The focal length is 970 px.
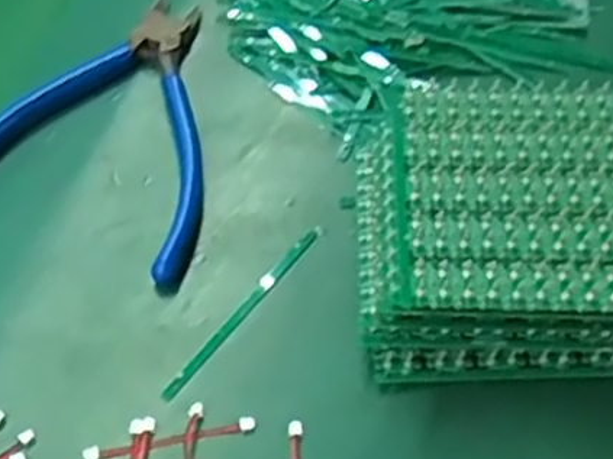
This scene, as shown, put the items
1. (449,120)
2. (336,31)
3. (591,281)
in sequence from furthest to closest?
1. (336,31)
2. (449,120)
3. (591,281)

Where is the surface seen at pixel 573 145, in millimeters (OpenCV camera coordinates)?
(92, -29, 342)

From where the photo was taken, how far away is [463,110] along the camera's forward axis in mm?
348

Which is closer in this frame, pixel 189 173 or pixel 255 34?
pixel 189 173

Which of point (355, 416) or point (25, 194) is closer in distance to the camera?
point (355, 416)

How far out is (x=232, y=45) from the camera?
438mm

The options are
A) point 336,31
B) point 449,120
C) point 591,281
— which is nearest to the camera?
point 591,281

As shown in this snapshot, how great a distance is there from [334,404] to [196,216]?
0.298ft

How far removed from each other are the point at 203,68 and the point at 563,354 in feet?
0.65

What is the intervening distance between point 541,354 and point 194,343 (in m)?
0.12

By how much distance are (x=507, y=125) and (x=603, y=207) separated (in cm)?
4.4

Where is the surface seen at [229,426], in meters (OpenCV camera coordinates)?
(-0.026, 0.068, 0.334)

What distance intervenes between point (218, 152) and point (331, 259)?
0.07 m

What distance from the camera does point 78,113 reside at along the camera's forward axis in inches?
16.48

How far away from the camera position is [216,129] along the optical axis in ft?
1.34

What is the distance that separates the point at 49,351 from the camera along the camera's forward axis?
1.128 feet

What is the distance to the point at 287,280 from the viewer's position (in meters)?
0.37

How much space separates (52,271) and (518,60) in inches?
8.79

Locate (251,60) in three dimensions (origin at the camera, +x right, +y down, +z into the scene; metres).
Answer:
(-0.025, -0.076, 0.433)

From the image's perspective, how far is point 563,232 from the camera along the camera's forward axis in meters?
0.32

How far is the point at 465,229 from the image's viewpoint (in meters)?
0.32

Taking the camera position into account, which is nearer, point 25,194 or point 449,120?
point 449,120

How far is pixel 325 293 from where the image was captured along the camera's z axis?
36.4 centimetres
